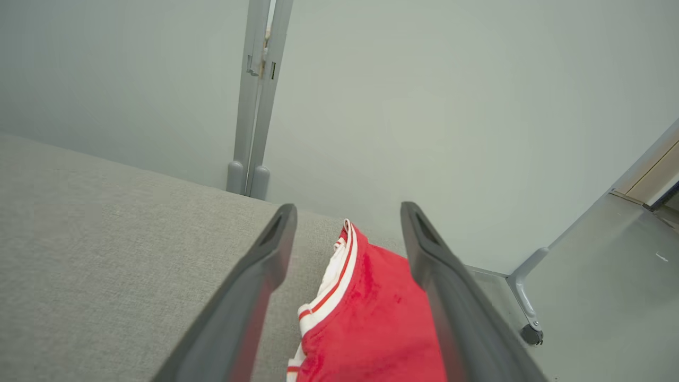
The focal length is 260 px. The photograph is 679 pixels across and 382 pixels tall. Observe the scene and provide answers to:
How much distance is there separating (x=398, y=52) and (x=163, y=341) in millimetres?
603

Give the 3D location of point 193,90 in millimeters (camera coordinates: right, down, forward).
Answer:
(-332, -227, 586)

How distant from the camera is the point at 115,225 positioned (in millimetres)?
283

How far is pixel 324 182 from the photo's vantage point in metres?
0.728

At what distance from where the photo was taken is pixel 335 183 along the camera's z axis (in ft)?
2.392

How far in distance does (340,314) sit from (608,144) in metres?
0.866

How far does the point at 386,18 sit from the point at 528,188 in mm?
595

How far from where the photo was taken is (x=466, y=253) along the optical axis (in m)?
0.873

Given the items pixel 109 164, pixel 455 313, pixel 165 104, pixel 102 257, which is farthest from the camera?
pixel 165 104

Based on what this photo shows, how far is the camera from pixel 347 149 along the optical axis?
67.1 centimetres

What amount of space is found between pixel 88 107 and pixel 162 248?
57.9 centimetres

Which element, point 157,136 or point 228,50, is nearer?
point 228,50

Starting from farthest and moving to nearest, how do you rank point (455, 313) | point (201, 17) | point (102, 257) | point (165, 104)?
point (165, 104)
point (201, 17)
point (102, 257)
point (455, 313)

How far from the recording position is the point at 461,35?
20.93 inches

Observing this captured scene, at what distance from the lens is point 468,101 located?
1.976 feet

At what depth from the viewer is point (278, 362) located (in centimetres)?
23.1

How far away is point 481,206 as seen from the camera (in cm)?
76.5

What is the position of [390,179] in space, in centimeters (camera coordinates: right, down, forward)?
(14.2, -3.1, 71.5)

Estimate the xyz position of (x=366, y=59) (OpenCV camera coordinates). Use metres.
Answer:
(0.060, -0.282, 0.556)

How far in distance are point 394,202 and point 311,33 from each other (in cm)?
47.6

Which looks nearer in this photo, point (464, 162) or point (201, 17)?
point (201, 17)

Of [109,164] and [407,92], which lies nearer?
[109,164]

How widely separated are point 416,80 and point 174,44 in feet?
1.711
